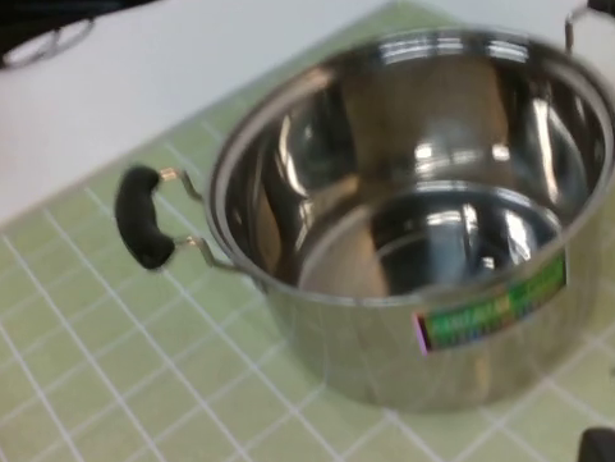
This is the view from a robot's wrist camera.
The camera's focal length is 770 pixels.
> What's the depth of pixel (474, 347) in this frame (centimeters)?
The depth is 40.2cm.
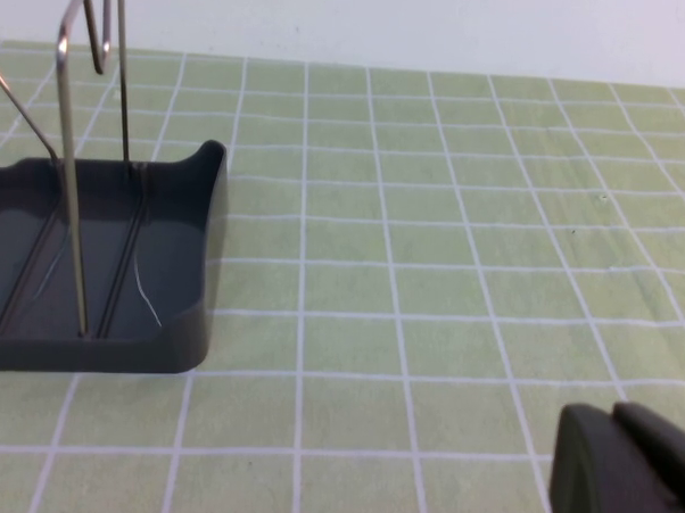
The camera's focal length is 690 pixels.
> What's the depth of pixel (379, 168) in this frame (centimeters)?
The depth is 45.9cm.
